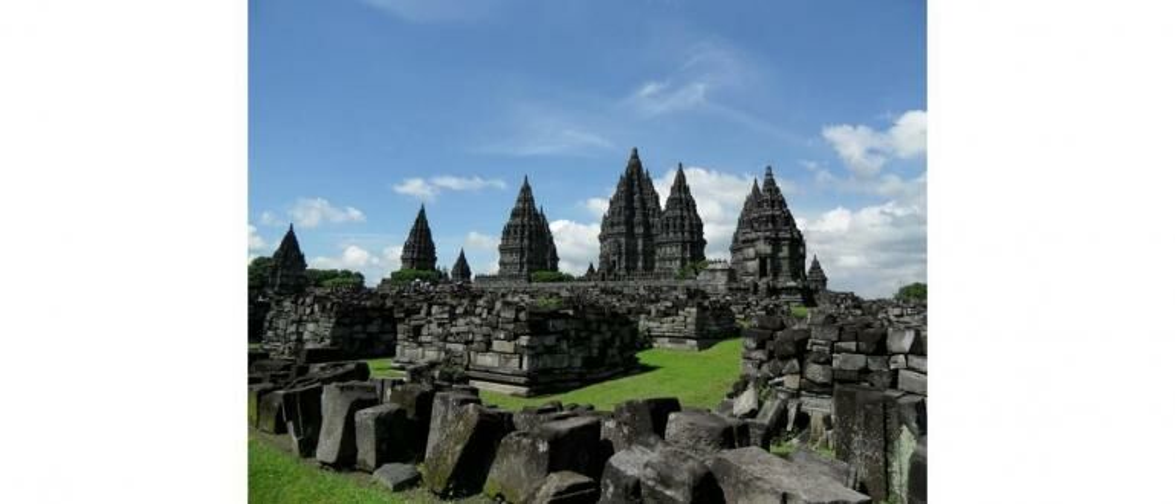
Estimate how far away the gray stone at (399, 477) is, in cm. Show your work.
Opposite edges: (371, 476), (421, 476)
Real span ~ 34.0 cm
Span in pixels = 421 - 371 = 50 px
Focal length ~ 600 px
Distance from the camera = focal length * real span / span in pixels = 600 * 34.0 / 50 = 408.0 cm
